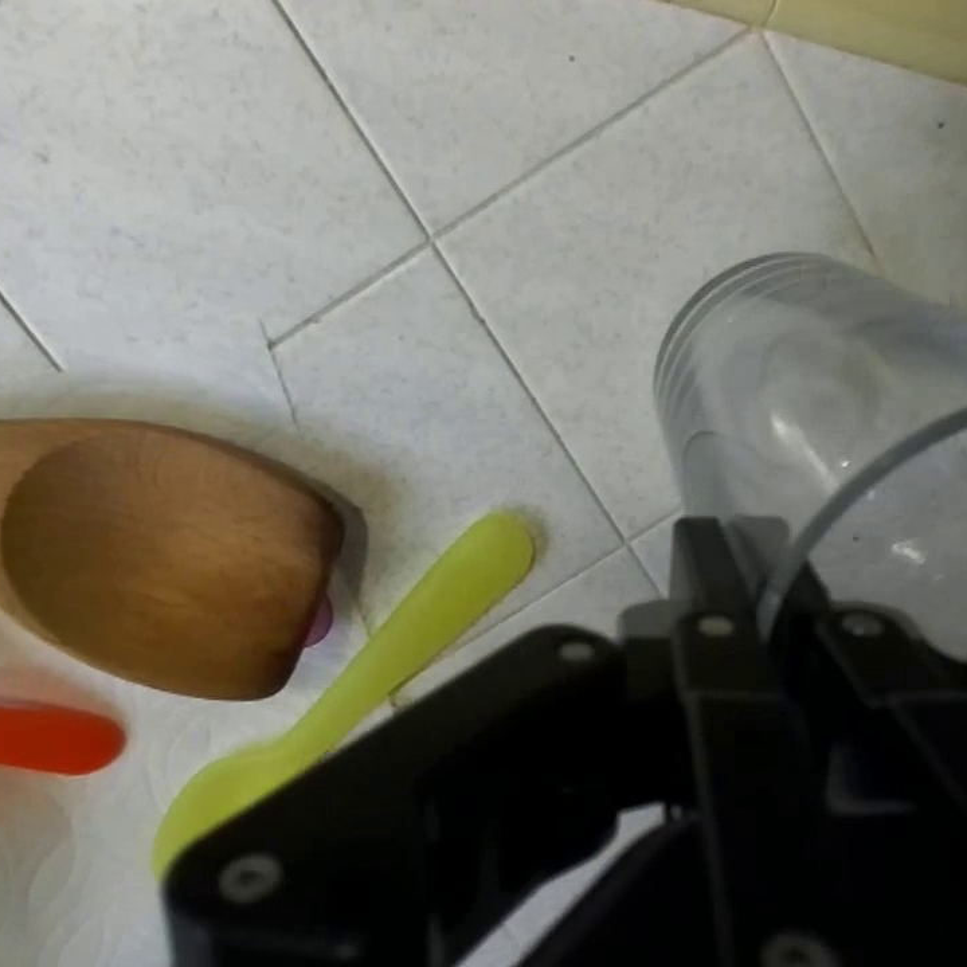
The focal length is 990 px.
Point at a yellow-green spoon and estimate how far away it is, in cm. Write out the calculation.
Location: (478, 568)
Endpoints: (153, 862), (524, 527)
Span in the image = sqrt((524 - 153)^2 + (862 - 527)^2) = 500 px
Real span: about 15.6 cm
Distance = focal length * real span / span in the image = 990 * 15.6 / 500 = 30.9 cm
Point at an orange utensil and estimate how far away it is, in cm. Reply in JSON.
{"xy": [36, 736], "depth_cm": 29.5}
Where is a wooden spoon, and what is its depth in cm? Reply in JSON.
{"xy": [144, 539], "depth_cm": 27.3}
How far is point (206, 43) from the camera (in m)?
0.26
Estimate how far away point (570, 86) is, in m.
0.27
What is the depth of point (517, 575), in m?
0.30
